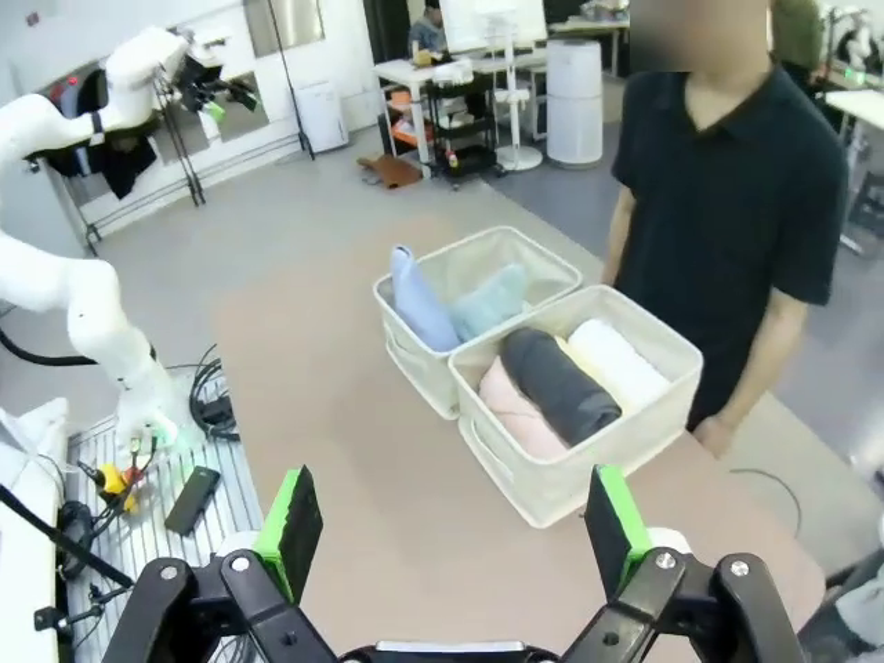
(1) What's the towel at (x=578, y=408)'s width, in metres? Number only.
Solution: 0.072
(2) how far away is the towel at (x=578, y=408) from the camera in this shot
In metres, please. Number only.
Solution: 0.578
